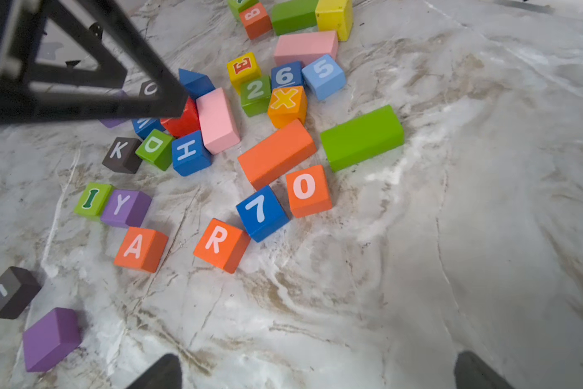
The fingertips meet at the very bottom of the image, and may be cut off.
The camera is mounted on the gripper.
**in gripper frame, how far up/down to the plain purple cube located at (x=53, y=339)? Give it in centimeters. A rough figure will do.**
down: 8 centimeters

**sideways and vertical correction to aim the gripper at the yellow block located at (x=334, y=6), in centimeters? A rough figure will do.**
right: 1 centimeter, up: 13 centimeters

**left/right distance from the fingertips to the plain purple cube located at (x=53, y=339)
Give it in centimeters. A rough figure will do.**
left: 19 centimeters

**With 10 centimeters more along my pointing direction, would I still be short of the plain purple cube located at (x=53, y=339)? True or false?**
false

